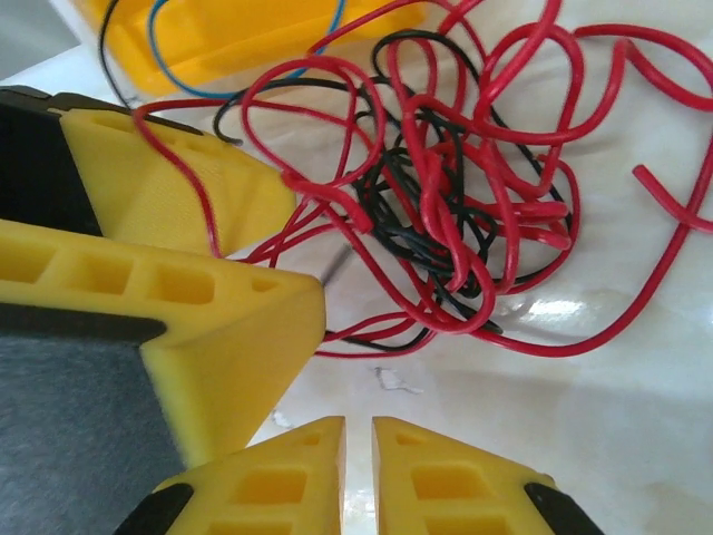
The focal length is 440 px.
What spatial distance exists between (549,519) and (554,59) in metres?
0.12

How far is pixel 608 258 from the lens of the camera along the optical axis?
0.377 ft

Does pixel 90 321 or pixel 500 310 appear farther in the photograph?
pixel 500 310

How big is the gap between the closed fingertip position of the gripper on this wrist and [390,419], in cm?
1.1

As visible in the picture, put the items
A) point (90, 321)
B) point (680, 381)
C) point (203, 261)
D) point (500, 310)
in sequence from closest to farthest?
point (90, 321) → point (203, 261) → point (680, 381) → point (500, 310)

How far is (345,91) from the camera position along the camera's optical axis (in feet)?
0.53

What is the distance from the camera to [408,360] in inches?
5.64

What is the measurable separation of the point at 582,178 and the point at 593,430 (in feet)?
0.22

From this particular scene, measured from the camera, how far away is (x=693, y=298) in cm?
10.5

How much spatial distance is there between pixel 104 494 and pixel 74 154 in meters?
0.08

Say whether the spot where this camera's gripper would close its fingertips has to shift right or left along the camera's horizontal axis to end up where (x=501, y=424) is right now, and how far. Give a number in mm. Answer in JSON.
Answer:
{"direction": "right", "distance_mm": 42}

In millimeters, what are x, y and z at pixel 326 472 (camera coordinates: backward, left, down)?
(-67, 5, 31)

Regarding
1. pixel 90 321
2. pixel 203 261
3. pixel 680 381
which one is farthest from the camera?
pixel 680 381

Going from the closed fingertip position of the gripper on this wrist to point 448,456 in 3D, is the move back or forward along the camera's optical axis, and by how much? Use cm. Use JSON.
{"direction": "back", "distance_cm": 2.2}

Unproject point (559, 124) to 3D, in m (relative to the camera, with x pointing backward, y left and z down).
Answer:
(-0.117, -0.054, -0.040)

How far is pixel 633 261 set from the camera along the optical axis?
11.2 cm

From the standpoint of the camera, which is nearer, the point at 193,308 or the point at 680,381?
the point at 193,308

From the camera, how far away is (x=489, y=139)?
118mm

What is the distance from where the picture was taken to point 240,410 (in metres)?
0.07

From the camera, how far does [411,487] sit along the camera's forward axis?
0.207 feet

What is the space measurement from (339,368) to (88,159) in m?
0.10

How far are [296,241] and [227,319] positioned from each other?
101 millimetres

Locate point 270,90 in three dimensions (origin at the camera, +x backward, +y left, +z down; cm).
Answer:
(-18.1, 3.6, -7.5)

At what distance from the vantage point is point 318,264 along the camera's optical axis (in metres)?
0.16

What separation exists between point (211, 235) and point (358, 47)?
88 millimetres

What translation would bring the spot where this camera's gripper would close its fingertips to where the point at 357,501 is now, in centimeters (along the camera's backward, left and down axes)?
(-5.7, 0.1, 4.4)

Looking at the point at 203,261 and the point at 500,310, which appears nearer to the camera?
the point at 203,261
